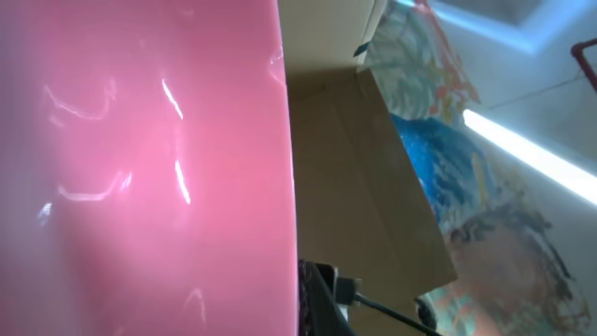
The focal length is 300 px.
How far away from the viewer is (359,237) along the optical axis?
0.81 metres

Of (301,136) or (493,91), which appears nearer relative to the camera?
(301,136)

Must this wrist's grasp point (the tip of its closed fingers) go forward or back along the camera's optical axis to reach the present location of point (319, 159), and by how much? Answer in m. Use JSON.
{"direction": "forward", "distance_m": 0.746}

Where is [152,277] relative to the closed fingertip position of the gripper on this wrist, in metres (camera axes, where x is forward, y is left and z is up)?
(-0.037, 0.027, 0.013)

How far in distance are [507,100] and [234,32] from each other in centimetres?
287.3

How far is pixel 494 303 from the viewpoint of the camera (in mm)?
2419

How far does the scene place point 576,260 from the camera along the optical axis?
2393mm

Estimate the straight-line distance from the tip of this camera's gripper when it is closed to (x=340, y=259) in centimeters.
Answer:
75.3

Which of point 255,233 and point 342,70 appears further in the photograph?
point 342,70

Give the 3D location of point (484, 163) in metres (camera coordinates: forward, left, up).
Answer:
(2.496, -1.536, 0.042)

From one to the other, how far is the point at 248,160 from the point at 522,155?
7.722 feet

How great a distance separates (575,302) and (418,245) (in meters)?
2.56

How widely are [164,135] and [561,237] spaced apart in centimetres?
323.0

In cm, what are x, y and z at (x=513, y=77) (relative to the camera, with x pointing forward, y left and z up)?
(238.0, -170.0, 73.0)

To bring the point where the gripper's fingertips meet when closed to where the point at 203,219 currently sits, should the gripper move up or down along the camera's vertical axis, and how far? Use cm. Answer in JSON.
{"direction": "up", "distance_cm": 2.3}

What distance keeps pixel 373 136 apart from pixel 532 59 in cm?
239.4

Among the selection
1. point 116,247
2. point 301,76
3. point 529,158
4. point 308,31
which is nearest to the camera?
point 116,247

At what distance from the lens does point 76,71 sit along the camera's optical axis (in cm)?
5.5

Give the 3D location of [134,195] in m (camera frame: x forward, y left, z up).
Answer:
(0.060, 0.033, -0.005)

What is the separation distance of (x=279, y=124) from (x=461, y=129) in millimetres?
2794

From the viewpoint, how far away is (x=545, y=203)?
2.45 meters

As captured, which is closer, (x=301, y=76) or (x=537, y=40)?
(x=301, y=76)

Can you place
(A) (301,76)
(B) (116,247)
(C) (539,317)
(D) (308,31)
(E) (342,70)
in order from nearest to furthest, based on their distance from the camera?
(B) (116,247), (D) (308,31), (A) (301,76), (E) (342,70), (C) (539,317)

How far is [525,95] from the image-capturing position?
2342 mm

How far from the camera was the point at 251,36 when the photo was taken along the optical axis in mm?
67

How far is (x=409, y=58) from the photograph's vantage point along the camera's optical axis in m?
2.49

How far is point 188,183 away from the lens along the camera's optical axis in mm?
64
